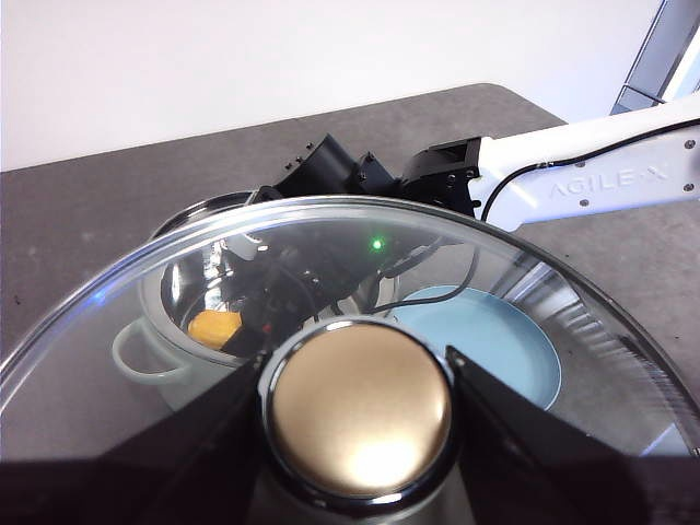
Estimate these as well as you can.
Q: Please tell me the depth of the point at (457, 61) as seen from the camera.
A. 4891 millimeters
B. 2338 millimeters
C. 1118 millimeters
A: C
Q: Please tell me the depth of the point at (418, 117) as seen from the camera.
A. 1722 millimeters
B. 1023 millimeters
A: B
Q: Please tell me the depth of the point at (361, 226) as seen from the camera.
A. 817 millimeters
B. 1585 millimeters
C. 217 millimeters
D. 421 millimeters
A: C
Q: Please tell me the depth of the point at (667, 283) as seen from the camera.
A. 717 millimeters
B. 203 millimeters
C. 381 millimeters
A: A
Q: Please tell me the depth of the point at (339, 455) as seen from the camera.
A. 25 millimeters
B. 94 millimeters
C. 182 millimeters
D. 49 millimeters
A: B
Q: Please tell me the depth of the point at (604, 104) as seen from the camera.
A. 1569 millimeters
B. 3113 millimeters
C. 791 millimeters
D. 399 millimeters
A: A
